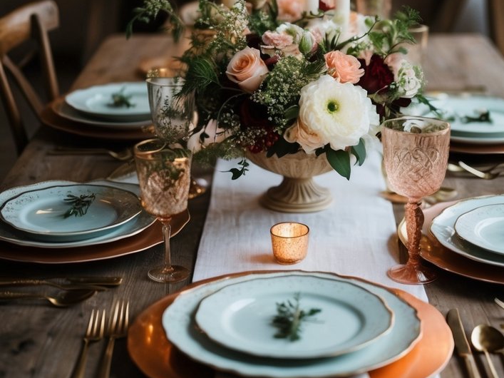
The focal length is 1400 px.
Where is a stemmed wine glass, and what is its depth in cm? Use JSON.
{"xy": [414, 179], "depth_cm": 158.3}
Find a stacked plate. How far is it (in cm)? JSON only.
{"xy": [286, 341], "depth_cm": 137.0}
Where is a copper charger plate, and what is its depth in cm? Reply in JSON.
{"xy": [203, 377], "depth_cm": 135.2}
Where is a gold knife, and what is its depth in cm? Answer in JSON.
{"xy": [469, 363], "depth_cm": 139.5}
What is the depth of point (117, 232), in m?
1.678
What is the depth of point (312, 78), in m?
1.654
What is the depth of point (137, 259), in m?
1.640
